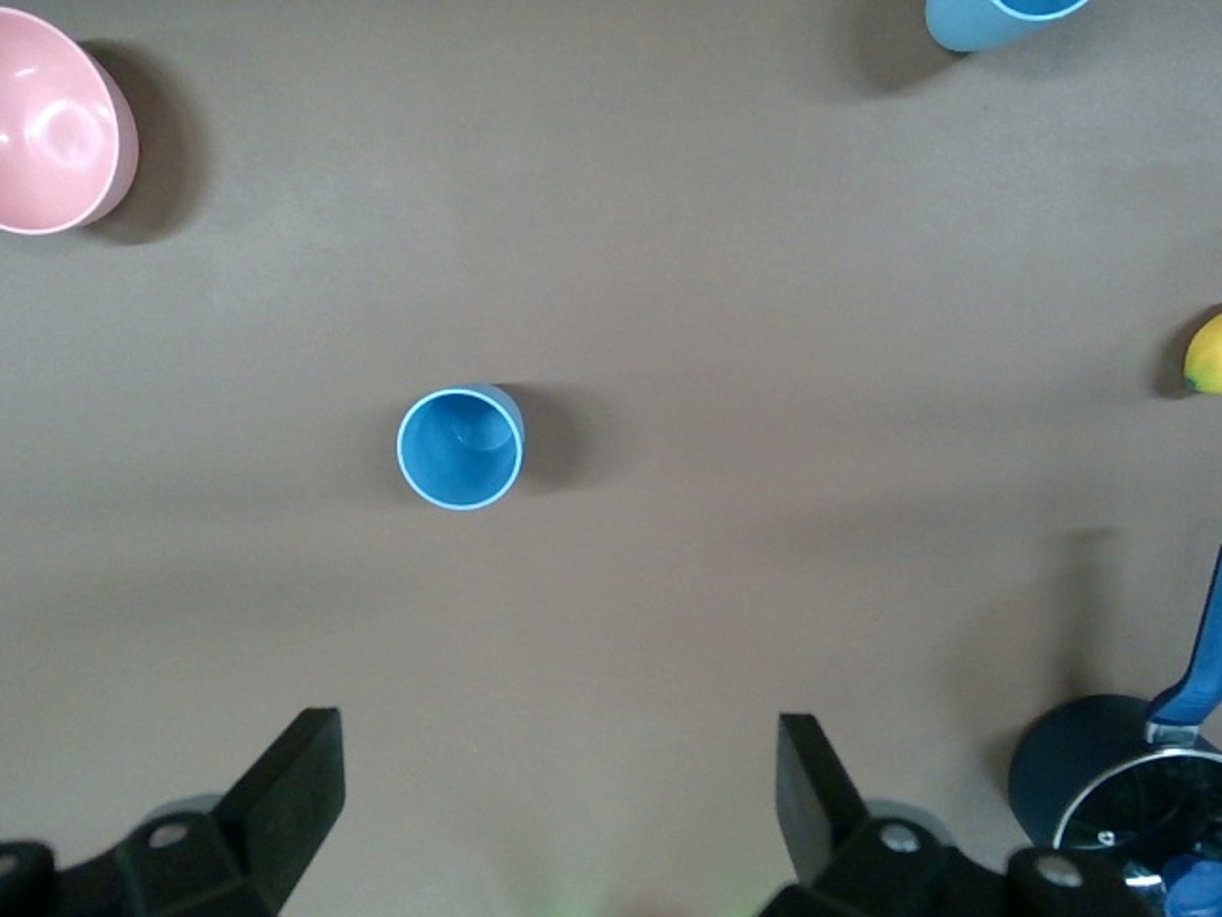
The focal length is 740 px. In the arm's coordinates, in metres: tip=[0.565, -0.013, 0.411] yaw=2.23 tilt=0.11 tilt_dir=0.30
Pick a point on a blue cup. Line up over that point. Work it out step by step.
Blue cup: pixel (461, 434)
Where the gripper would land: (616, 423)
Gap right in the image ≈ -0.118 m
Gap up in the image ≈ -0.007 m
Image right, in the arm's axes = (cos(yaw), sin(yaw)) = (cos(2.23), sin(2.23)) = (-0.612, 0.790)
Image up, in the arm's axes = (-sin(yaw), cos(yaw)) = (-0.790, -0.612)
Move = gap right × image right + gap up × image up = -0.118 × (-0.612, 0.790) + (-0.007) × (-0.790, -0.612) = (0.078, -0.089) m
New position = tip + move = (0.565, -0.013) + (0.078, -0.089) = (0.643, -0.102) m
Distance to move = √(0.078² + (-0.089)²) = 0.118 m
Lined up to begin with (within 0.02 m)? 0.118 ≥ 0.02, so no
